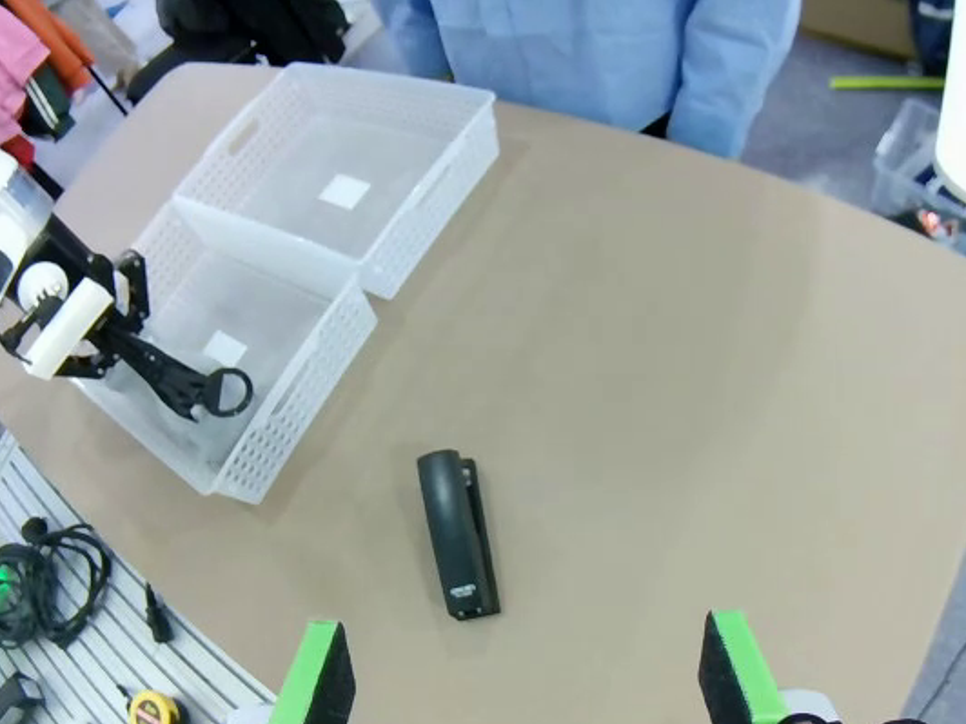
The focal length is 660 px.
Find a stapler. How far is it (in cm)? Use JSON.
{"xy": [458, 534], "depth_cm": 43.9}
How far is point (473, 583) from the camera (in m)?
0.43
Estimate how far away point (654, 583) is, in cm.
44.3
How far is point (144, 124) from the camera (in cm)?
81.2
